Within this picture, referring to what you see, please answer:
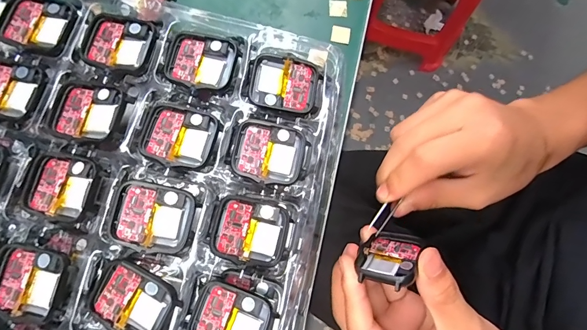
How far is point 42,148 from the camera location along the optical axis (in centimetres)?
20.4

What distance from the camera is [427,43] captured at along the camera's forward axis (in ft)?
3.359

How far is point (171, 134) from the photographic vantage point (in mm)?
215

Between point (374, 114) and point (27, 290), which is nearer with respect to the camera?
point (27, 290)

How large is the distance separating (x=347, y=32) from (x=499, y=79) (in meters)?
1.093

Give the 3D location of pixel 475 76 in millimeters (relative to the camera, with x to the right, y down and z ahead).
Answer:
(606, -296, 1159)

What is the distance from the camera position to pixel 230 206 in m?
0.208

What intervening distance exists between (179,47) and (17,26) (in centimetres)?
10.4

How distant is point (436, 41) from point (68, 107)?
41.03 inches

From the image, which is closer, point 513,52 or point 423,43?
point 423,43

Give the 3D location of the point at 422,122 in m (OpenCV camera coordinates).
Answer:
(0.086, -0.028, 0.233)

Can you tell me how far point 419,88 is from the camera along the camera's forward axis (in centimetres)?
112.0

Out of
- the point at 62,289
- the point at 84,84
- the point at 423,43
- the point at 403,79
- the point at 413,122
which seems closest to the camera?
the point at 62,289

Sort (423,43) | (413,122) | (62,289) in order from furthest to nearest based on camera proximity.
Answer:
(423,43), (413,122), (62,289)

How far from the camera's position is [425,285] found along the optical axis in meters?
0.206

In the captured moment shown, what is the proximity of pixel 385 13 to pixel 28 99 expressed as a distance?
4.088ft

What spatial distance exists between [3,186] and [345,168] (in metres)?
0.337

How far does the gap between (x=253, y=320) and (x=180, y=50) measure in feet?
0.570

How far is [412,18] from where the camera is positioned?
1209 millimetres

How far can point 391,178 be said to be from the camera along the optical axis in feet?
0.747

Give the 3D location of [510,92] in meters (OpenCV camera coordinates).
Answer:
(0.724, -0.242, 1.161)

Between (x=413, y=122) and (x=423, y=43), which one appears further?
(x=423, y=43)

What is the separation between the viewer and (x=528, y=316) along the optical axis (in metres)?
0.324
